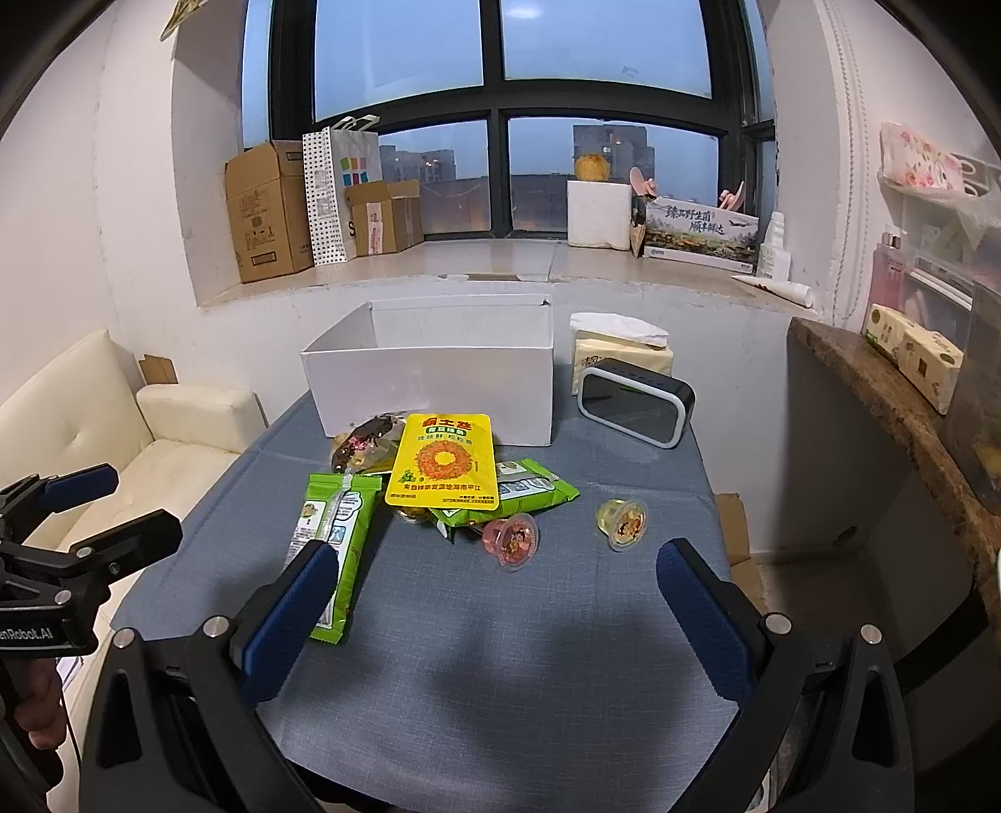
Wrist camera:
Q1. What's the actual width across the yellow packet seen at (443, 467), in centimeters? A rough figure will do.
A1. I'd put it at 8 cm.

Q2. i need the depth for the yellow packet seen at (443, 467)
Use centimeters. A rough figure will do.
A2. Roughly 31 cm.

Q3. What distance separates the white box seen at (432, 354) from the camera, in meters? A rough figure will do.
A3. Maybe 0.38 m.

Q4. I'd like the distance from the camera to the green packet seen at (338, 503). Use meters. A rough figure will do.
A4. Approximately 0.31 m.

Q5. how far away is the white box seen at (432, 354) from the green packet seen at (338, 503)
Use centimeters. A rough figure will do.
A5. The distance is about 17 cm.

